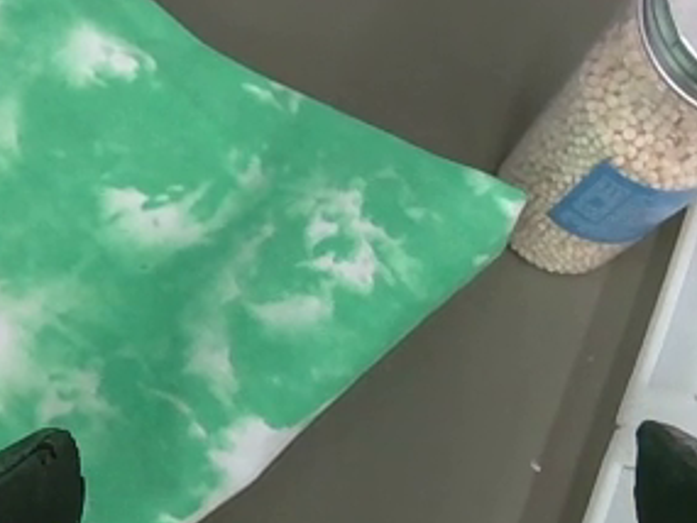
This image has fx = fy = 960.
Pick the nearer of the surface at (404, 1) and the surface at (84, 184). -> The surface at (84, 184), I think.
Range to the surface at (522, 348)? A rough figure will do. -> 37 centimeters or so.
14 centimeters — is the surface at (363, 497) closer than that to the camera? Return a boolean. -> False
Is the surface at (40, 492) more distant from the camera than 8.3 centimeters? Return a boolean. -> True
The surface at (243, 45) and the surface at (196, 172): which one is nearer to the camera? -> The nearer one is the surface at (196, 172).
